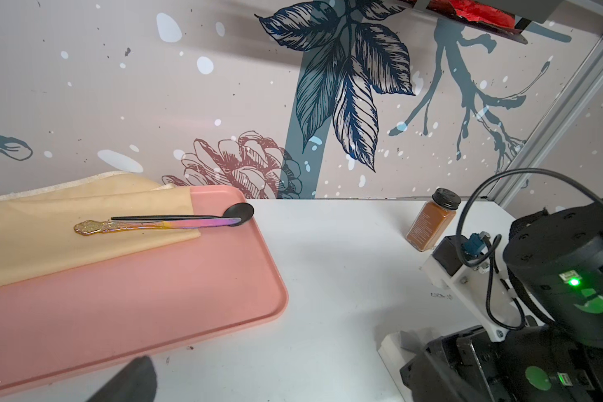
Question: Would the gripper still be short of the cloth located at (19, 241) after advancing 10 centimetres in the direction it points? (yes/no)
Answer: yes

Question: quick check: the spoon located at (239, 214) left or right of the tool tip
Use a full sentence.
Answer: From the hand's current position, the spoon located at (239, 214) is to the left.

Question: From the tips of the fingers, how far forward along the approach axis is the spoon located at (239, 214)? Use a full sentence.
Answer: Ignoring sideways offset, the spoon located at (239, 214) is ahead of the fingertips along the gripper's axis by 13.6 inches.

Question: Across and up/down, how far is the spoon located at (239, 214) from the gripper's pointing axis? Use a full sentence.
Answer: To center the spoon located at (239, 214) on the tool axis, the gripper moves 2.8 inches to the left and 4.9 inches down.

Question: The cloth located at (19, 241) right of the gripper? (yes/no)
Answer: no

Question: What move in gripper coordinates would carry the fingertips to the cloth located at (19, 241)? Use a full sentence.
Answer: Measured from the fingertips in the gripper frame, the cloth located at (19, 241) lies 12.6 inches to the left, 3.7 inches down and 8.7 inches forward.

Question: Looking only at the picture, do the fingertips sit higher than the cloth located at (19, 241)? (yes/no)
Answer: No.

